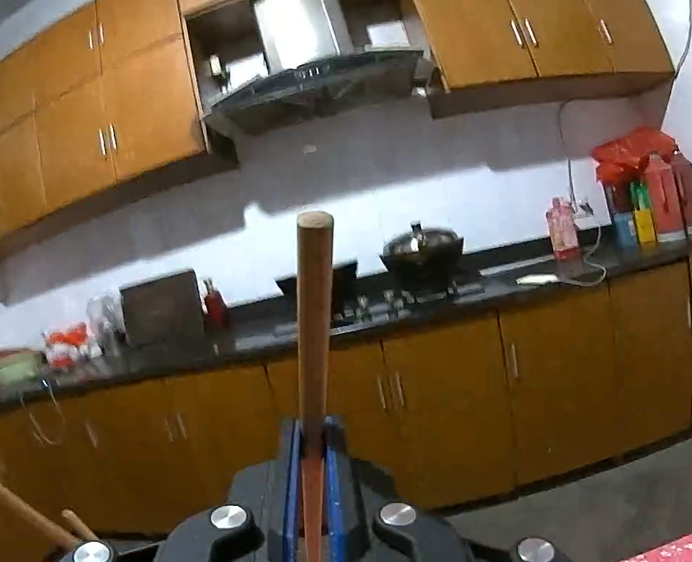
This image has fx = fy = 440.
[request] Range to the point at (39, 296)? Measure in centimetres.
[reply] approx. 207.7cm
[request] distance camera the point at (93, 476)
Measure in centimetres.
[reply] approx. 149.8cm
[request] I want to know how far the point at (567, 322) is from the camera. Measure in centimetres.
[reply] approx. 132.4cm
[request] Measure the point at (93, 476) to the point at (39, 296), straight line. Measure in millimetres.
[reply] approx. 1156mm
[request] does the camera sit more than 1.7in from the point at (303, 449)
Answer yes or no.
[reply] yes
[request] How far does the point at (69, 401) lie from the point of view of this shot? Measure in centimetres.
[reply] approx. 147.0cm
